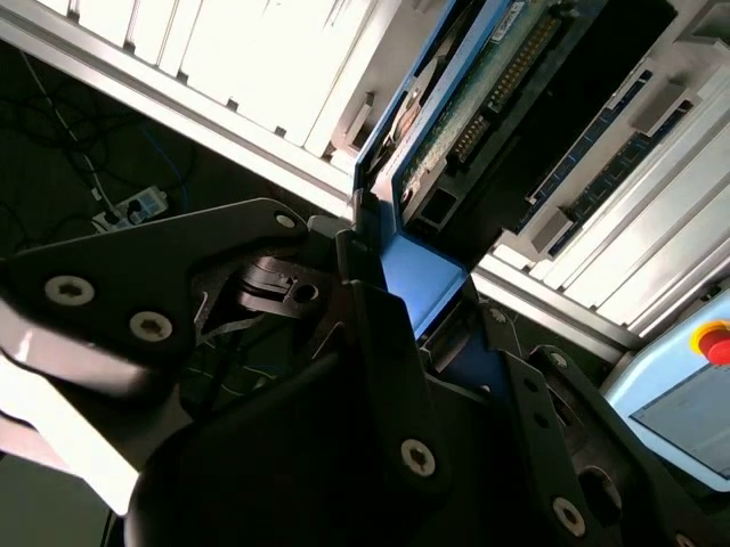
(1) How far from the camera would you say pixel (561, 489) is?
Solution: 7.4 cm
(2) What is the true 3D distance from pixel (346, 203) to pixel (76, 18)?
Solution: 22.6 cm
(3) distance from camera to pixel (346, 203)?
Solution: 36.9 cm
(4) Give me the direct distance from pixel (529, 456) to pixel (711, 73).
Solution: 33.9 cm
